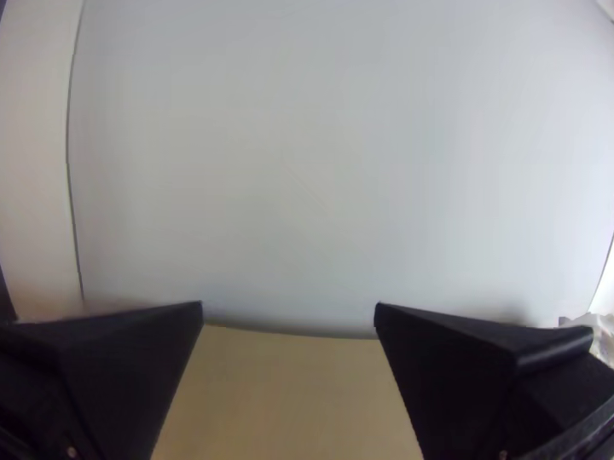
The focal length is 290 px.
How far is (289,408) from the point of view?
15.80 inches

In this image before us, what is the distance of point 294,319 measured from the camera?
700mm

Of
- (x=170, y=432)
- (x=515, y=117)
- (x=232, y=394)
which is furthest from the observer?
(x=515, y=117)

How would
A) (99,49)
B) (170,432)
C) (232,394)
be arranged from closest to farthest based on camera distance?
1. (170,432)
2. (232,394)
3. (99,49)

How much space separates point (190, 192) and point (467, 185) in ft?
2.047

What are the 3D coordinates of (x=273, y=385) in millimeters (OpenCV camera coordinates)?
(-54, 263, 447)

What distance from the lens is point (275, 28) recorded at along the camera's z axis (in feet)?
1.592

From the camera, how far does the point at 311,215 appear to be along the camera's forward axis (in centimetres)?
61.7

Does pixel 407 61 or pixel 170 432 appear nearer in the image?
pixel 170 432

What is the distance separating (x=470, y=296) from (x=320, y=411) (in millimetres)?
534

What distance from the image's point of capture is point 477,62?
50.9 cm

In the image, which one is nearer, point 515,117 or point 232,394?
point 232,394

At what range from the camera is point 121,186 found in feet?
1.908

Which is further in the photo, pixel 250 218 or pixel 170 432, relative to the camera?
pixel 250 218

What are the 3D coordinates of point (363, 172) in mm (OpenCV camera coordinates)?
(117, -118, 590)

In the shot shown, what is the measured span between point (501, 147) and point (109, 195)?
0.951 meters

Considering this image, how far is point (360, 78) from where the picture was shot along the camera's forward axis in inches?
20.73

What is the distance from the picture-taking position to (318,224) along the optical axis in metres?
0.624

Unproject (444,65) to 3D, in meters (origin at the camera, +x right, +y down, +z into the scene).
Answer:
(0.303, -0.356, 0.515)

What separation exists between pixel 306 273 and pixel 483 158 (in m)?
0.499

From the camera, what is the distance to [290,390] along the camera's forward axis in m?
0.439

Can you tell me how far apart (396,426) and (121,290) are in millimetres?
726

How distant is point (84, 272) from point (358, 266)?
745mm
